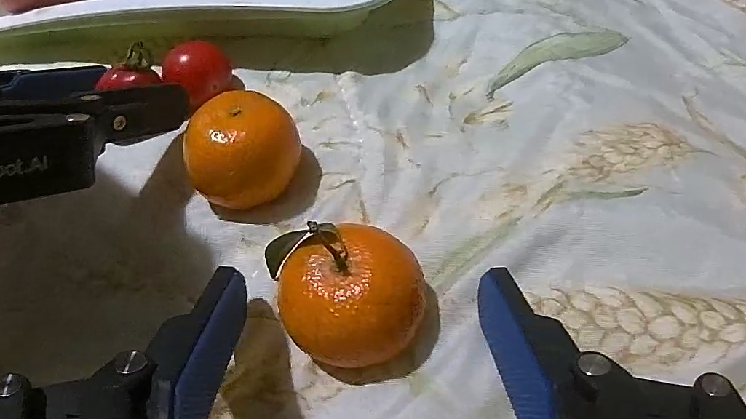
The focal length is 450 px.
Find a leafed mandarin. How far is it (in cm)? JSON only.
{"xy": [351, 294], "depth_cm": 10.2}
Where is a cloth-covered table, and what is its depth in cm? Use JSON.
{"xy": [616, 80], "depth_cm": 17.6}
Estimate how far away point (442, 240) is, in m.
0.138
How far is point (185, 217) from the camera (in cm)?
14.9
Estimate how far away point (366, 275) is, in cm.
10.4
